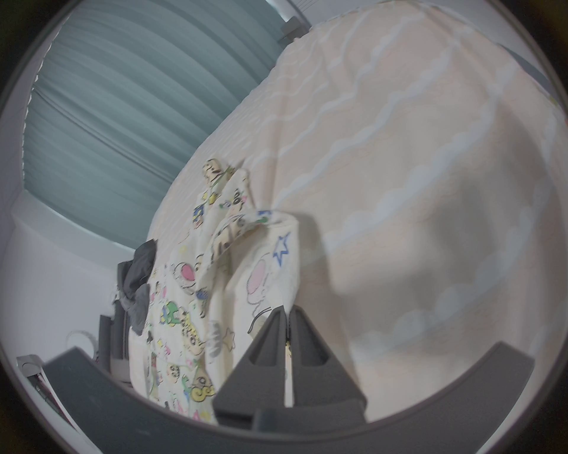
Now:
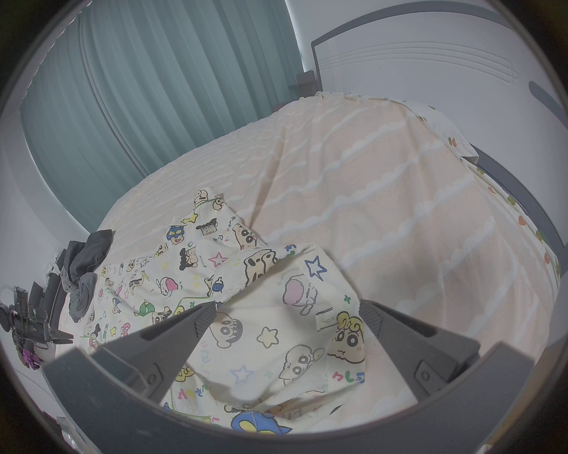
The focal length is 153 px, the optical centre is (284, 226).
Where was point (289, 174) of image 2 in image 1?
[314, 101]
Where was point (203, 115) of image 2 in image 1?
[204, 103]
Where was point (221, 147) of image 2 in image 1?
[232, 121]
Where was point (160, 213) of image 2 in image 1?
[190, 203]
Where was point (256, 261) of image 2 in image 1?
moved
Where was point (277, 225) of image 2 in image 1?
[320, 156]
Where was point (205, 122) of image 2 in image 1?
[208, 109]
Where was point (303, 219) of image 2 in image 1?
[354, 136]
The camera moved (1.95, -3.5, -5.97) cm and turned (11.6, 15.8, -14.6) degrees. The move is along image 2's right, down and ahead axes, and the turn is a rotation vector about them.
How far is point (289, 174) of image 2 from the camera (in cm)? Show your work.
Same point in image 1: (314, 101)
Lens distortion: too large to triangulate
Estimated depth ~ 30.2 cm
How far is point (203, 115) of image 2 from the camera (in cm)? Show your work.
Same point in image 1: (204, 103)
Lens distortion: too large to triangulate
Estimated depth ~ 102.3 cm
